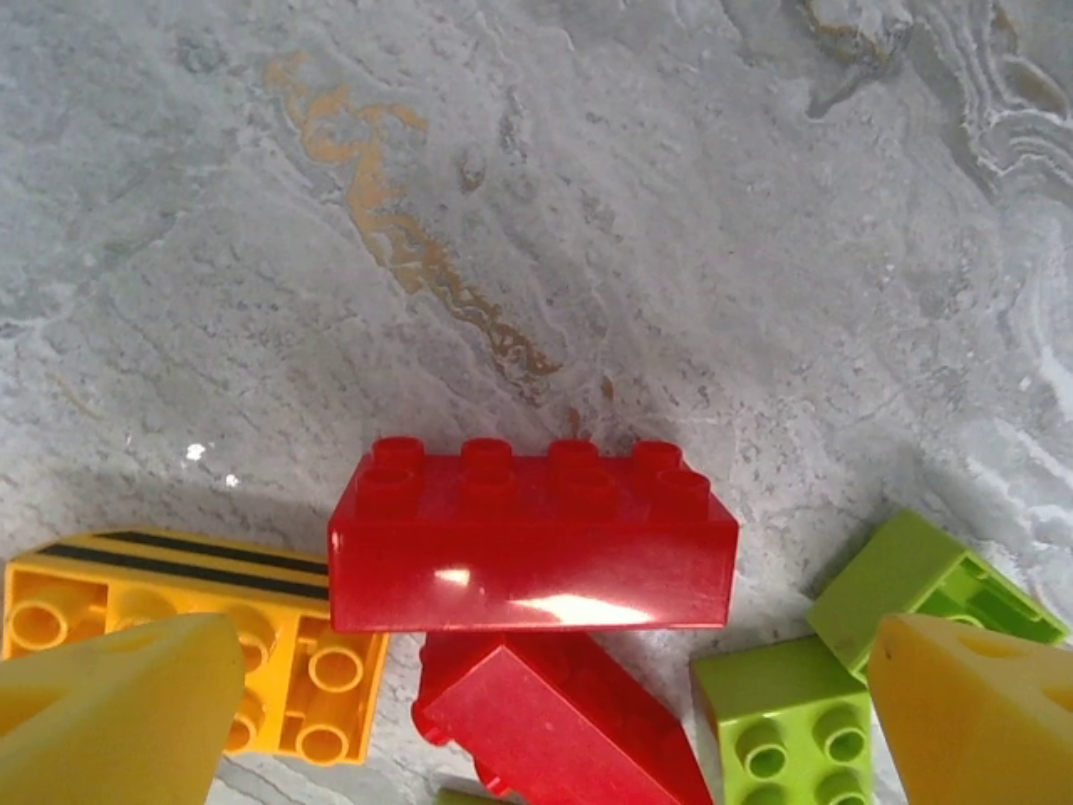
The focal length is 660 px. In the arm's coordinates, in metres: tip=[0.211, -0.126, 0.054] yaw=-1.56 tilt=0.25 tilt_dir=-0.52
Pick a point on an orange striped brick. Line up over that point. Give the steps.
Orange striped brick: pixel (168, 591)
Where the gripper would land: (545, 610)
Offset right in the image: about -0.062 m
Offset up in the image: about 0.000 m
Image right, in the arm's axes = (cos(yaw), sin(yaw)) = (cos(-1.56), sin(-1.56)) = (0.011, -1.000)
Image up, in the arm's axes = (-sin(yaw), cos(yaw)) = (1.000, 0.011)
Move = offset right * image right + offset up * image up = -0.062 * (0.011, -1.000) + 0.000 * (1.000, 0.011) = (-0.001, 0.062) m
Goal = tip + move = (0.211, -0.126) + (-0.001, 0.062) = (0.210, -0.064) m
Length of the move = sqrt((-0.001)^2 + 0.062^2) = 0.062 m
Lined up before moving (within 0.02 m)? 0.062 >= 0.02, so no
